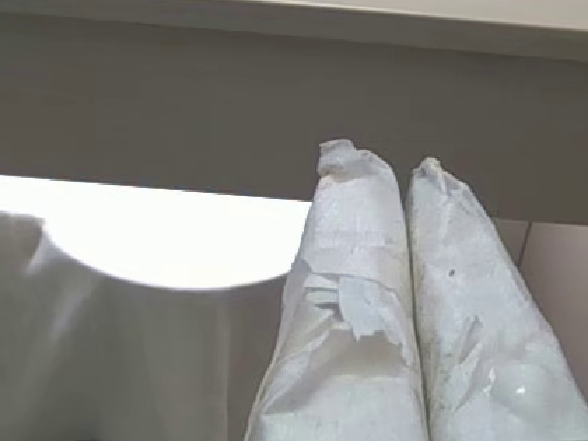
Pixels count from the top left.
What's the range from the camera to point column 161, row 45?
a. 21.1 cm
b. 39.2 cm
c. 11.4 cm
b. 39.2 cm
Say whether point column 10, row 325 sits closer to the lens than point column 445, row 83 does.
a. No
b. Yes
a. No
From where this photo was taken, how far away is point column 328, row 63?
a. 78.9 cm
b. 19.6 cm
c. 39.3 cm
c. 39.3 cm
how far away is point column 195, row 34 from the camera in this shot
a. 19.0 cm
b. 27.2 cm
c. 38.8 cm
d. 13.3 cm
c. 38.8 cm
how about point column 284, row 175, is it farther than 80 cm from the camera
a. No
b. Yes
a. No
How far is point column 38, row 23 from me, looking through this camera?
a. 24.2 cm
b. 62.5 cm
c. 38.9 cm
c. 38.9 cm
